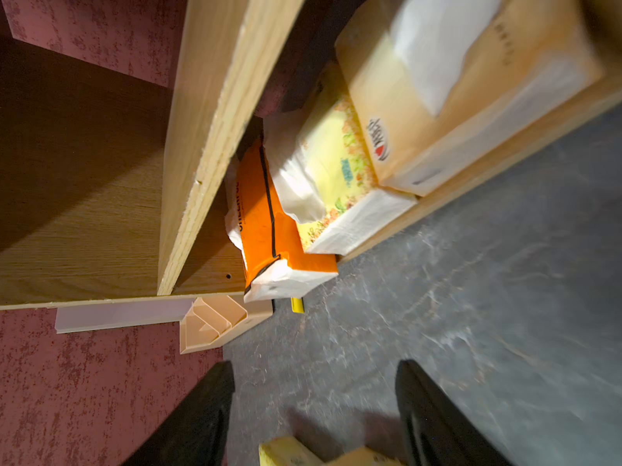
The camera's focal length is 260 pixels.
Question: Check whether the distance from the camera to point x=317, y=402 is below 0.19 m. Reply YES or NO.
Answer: NO

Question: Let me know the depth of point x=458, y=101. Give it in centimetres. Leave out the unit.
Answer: 12.2

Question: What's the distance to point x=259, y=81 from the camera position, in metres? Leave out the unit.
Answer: 0.076

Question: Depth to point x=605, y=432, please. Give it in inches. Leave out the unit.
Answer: 4.9

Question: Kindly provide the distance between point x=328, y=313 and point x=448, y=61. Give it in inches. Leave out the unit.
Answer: 9.9

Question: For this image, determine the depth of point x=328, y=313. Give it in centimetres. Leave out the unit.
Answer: 30.6

